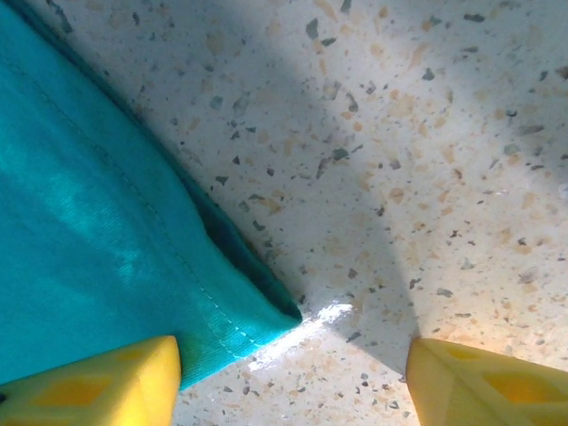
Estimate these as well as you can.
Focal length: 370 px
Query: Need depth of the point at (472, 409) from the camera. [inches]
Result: 2.4 inches
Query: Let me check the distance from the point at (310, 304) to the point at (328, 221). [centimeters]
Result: 2.3 centimeters
